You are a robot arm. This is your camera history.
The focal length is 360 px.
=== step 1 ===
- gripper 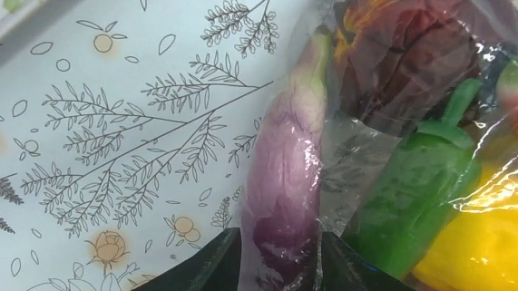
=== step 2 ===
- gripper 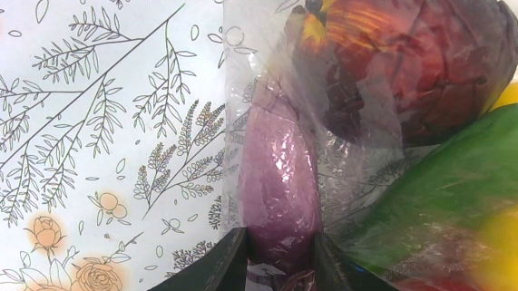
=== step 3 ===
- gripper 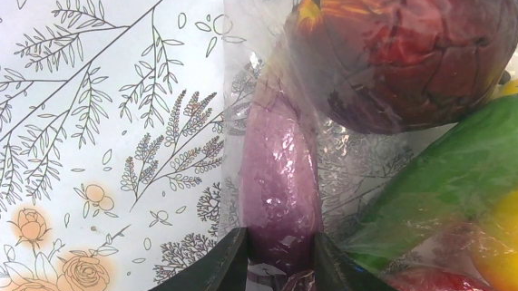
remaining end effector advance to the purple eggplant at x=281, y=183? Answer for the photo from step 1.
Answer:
7 mm
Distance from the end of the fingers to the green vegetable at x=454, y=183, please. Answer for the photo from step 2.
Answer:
70 mm
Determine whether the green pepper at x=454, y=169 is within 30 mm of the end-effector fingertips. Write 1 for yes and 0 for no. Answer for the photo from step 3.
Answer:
0
